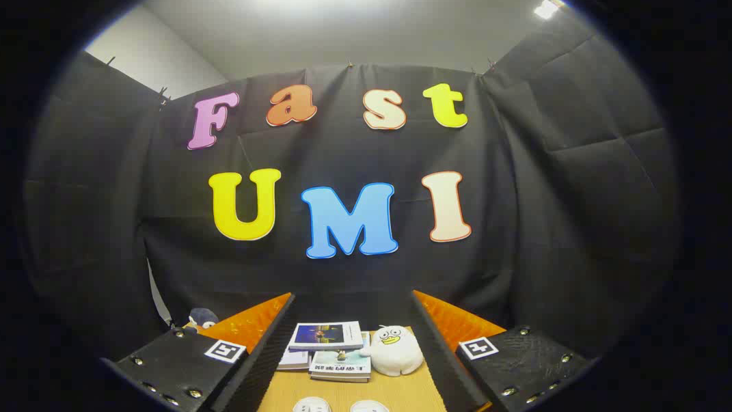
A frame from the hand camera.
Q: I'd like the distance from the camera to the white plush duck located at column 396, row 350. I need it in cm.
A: 47.6 centimetres
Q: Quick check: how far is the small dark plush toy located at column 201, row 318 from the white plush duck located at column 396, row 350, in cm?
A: 57.6 centimetres
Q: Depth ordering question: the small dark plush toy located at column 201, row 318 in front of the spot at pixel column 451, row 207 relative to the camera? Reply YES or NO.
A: YES
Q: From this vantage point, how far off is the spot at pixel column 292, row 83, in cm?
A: 93.4 centimetres
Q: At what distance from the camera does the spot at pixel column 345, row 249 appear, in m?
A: 0.845 metres
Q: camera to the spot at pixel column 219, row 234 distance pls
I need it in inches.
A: 31.9 inches
